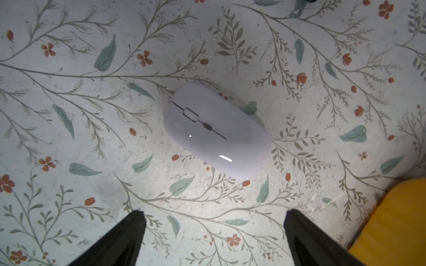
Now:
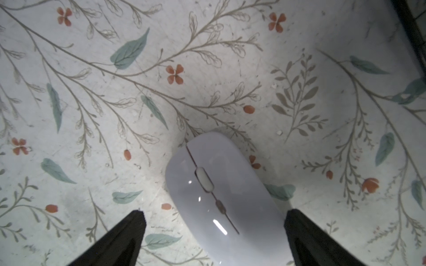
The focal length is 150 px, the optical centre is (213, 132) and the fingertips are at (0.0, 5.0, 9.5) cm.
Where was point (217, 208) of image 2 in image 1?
[205, 128]
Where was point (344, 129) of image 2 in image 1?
[269, 48]
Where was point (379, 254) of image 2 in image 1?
[327, 122]
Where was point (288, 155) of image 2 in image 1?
[242, 81]
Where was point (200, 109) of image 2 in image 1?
[171, 75]
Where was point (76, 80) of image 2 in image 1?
[74, 93]
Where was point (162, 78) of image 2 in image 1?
[137, 64]
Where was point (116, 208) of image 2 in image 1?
[139, 176]
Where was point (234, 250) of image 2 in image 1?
[228, 150]
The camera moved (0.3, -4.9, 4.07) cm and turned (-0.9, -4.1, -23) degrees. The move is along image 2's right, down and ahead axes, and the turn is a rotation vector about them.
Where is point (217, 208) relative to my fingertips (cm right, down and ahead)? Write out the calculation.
Same point in image 1: (205, 128)
Lens distortion: small
With the camera's turn undone = (205, 128) rotated by (0.9, 4.1, 23) degrees = (218, 125)
Parallax in y = 125 - 208 = -83 px
Pixels from centre = 125 - 132 = -7 px
Depth = (focal length * move down - pixels from centre * move ahead) / parallax = (150 * (-4.9) - (-7) * 4.07) / (-83) = (-735 - (-28.49)) / (-83) = -706.51 / (-83) = 8.5 cm
Right of the camera: about 0.2 cm
Down from the camera: about 4.1 cm
Offset = (right, down, depth) - fingertips = (0.2, 4.1, 8.5) - (0.0, 5.0, 9.5) = (0.2, -0.9, -1.0) cm
Would closing now pinch that exact spot? maybe
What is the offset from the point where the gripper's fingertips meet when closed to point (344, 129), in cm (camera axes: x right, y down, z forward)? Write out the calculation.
Same point in image 1: (269, 48)
Lens distortion: small, but non-square pixels can throw off triangulation
Depth: about 10.5 cm
Right of the camera = (x - centre x) * depth / focal length = (344 - 213) * 10.5 / 150 = 9.2 cm
Down from the camera = (y - centre y) * depth / focal length = (129 - 132) * 10.5 / 150 = -0.2 cm
Offset = (right, down, depth) - fingertips = (9.2, -0.2, 10.5) - (0.0, 5.0, 9.5) = (9.2, -5.2, 1.0) cm
Would closing now pinch that exact spot? no
